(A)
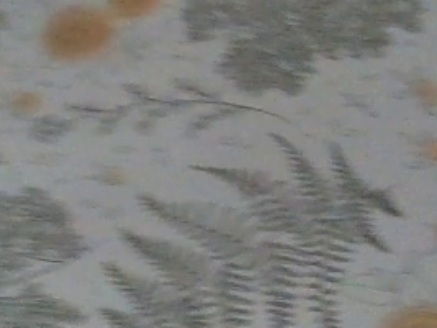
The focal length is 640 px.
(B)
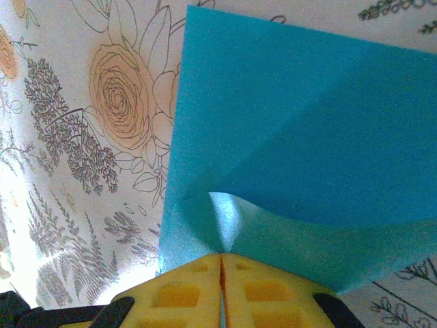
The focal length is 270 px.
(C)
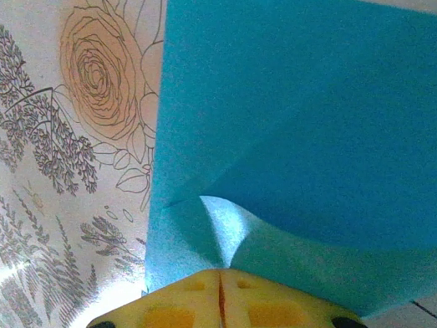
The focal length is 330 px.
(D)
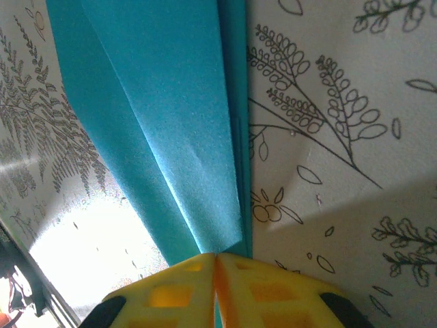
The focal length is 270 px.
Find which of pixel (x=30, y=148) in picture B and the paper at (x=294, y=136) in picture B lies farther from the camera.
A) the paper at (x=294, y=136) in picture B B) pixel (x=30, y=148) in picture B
B) pixel (x=30, y=148) in picture B

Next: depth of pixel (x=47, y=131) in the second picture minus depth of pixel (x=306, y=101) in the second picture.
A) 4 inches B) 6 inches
A) 4 inches

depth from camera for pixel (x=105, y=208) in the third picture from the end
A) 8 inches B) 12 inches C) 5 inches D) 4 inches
C) 5 inches

